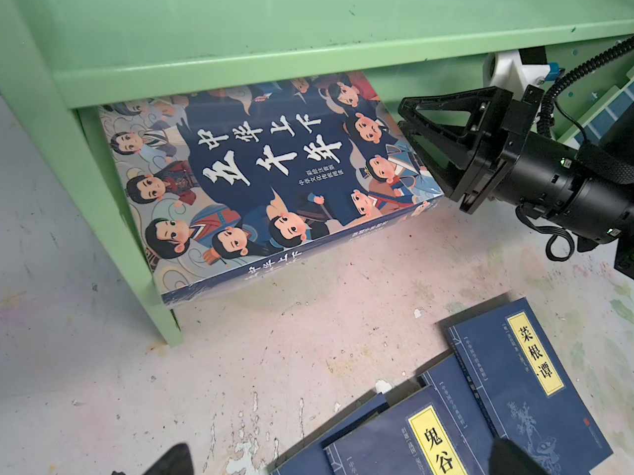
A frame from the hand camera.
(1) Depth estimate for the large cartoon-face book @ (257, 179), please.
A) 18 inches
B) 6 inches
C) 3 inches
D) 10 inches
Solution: D
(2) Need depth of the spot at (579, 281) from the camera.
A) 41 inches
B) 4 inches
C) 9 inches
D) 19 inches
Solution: D
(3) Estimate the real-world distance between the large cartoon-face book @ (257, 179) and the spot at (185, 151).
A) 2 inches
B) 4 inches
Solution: A
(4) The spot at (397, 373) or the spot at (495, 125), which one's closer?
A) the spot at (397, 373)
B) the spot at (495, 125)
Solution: B
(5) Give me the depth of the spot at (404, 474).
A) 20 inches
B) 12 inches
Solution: B
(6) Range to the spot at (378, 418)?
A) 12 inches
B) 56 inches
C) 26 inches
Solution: A
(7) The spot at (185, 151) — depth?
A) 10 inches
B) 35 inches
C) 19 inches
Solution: A
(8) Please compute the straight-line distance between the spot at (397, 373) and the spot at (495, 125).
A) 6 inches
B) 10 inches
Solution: B
